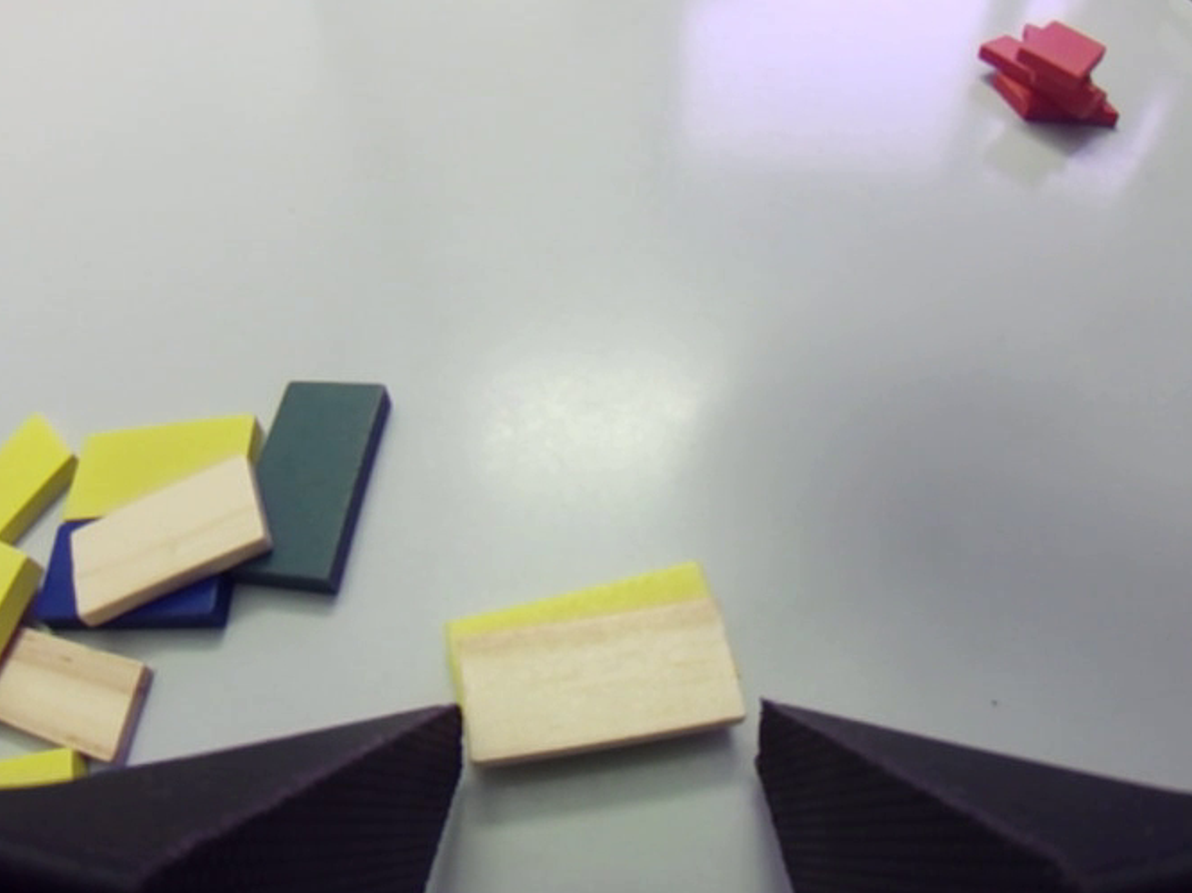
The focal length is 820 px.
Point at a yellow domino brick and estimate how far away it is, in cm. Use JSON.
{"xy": [568, 600], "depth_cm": 12.4}
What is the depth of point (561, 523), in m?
0.14
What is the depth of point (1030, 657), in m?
0.12
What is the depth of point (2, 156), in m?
0.23
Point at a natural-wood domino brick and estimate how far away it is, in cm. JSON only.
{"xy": [596, 684], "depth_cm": 11.9}
